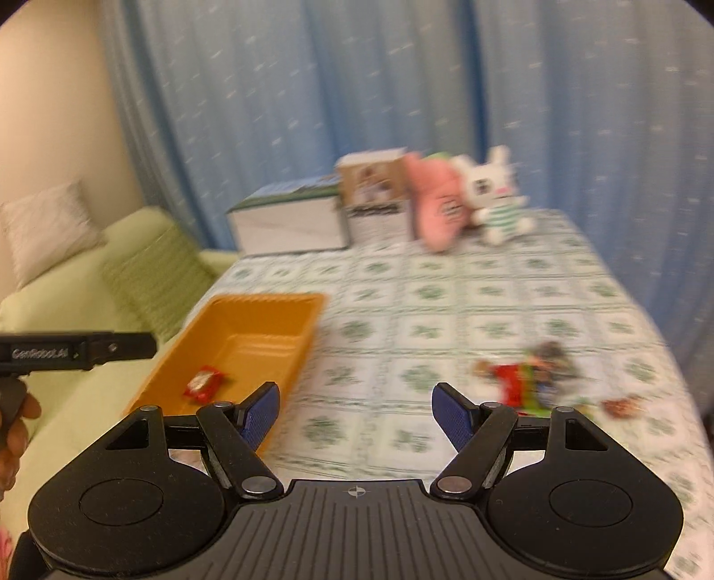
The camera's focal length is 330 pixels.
<question>The spot at pixel (616, 404) or the spot at pixel (180, 471), which one's closer?
1: the spot at pixel (180, 471)
2: the spot at pixel (616, 404)</question>
<answer>1</answer>
<question>So how far is the spot at pixel (485, 457) from the tray @ (250, 304)?
1: 29.0 centimetres
2: 82.0 centimetres
3: 48.8 centimetres</question>
<answer>3</answer>
<question>What's the z-distance of the tray @ (250, 304) from the camera?
1: 51.0 centimetres
2: 34.3 centimetres</question>
<answer>1</answer>
<question>Does the spot at pixel (153, 234) appear deeper in the image than the spot at pixel (485, 457)?
1: Yes
2: No</question>
<answer>1</answer>
<question>I need to know which is nearer the camera, the spot at pixel (546, 209) or the spot at pixel (239, 157).
1: the spot at pixel (546, 209)
2: the spot at pixel (239, 157)</question>
<answer>1</answer>
<question>What depth does the camera see the spot at pixel (77, 260) at?
1: 61.4 centimetres
2: 37.5 centimetres
3: 165.0 centimetres
4: 100.6 centimetres</question>
<answer>4</answer>
<question>Length of the straight line joining the spot at pixel (616, 404) and the spot at pixel (239, 157)?
1: 131.3 centimetres
2: 261.8 centimetres</question>
<answer>1</answer>
<question>Give the 3D distance separating the spot at pixel (180, 471) and the spot at pixel (77, 260).
1: 248.4 centimetres
2: 147.3 centimetres</question>
<answer>2</answer>
